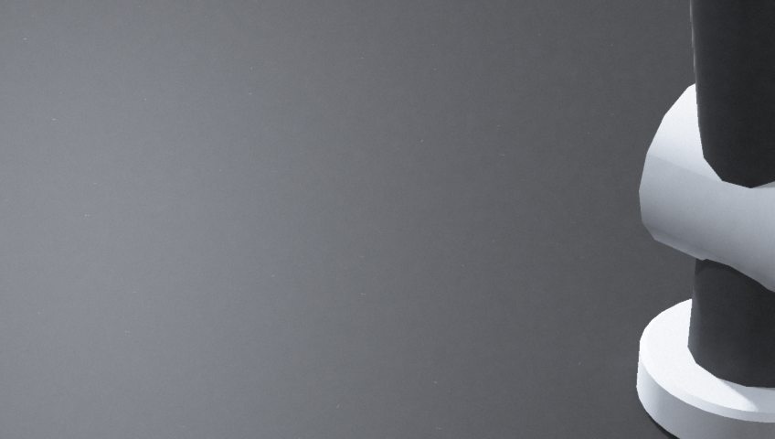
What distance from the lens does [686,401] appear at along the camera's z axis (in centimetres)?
111.3

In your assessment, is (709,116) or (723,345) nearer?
(709,116)

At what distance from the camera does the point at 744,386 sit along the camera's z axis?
1.12 metres

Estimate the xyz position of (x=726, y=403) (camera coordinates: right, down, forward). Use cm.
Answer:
(19.7, 10.7, 110.6)

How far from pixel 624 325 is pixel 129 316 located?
0.33 m

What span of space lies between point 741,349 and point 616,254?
0.22 m

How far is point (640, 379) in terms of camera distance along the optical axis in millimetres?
1160

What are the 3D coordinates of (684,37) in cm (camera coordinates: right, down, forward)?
(25.6, -15.6, 163.6)

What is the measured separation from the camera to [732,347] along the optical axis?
1.11 metres

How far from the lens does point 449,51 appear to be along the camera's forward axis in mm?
1610

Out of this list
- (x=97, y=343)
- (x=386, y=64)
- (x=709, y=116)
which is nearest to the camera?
(x=709, y=116)

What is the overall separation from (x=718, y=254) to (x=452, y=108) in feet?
1.53

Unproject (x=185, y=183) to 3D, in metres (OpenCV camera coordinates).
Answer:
(-0.149, -0.027, 1.407)

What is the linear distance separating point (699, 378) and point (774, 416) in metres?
0.05

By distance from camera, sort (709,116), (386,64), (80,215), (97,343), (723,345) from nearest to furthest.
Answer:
(709,116)
(723,345)
(97,343)
(80,215)
(386,64)

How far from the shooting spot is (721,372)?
3.692 feet

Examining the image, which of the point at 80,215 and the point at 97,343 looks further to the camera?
the point at 80,215

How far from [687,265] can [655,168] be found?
23.1 cm

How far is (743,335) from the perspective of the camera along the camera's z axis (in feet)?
3.63

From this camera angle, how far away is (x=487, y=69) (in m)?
1.58

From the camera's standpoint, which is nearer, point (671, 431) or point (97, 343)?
point (671, 431)

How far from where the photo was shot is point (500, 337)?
1229mm

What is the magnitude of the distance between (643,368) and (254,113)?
476mm
